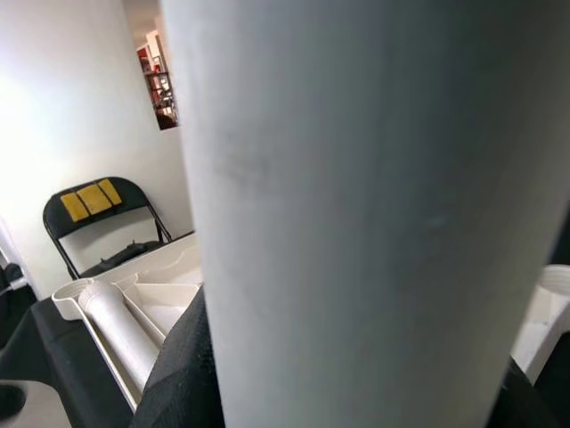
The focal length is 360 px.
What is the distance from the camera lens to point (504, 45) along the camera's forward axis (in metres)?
0.039

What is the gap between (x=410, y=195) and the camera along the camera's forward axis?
0.045m

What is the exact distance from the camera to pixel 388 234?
0.047 meters

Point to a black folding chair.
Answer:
(90, 214)

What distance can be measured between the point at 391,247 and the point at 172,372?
4.5cm

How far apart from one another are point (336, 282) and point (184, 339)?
0.035 meters

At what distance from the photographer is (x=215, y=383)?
0.066 m

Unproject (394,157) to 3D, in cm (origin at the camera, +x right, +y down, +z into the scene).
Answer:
(1.3, -0.6, 4.3)

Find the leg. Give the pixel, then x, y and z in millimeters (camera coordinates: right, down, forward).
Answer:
(355, 206), at (9, -1, 46)

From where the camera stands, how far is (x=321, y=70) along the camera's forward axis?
41 mm

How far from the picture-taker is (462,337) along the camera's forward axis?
0.181ft

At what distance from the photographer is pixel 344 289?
5.1cm

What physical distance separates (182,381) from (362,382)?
0.031 metres

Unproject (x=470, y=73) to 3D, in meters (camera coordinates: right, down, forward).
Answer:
(0.021, -0.015, 0.040)

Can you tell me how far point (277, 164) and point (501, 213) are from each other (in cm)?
3.0

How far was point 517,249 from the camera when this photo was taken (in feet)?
0.167

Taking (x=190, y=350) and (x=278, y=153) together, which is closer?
(x=278, y=153)
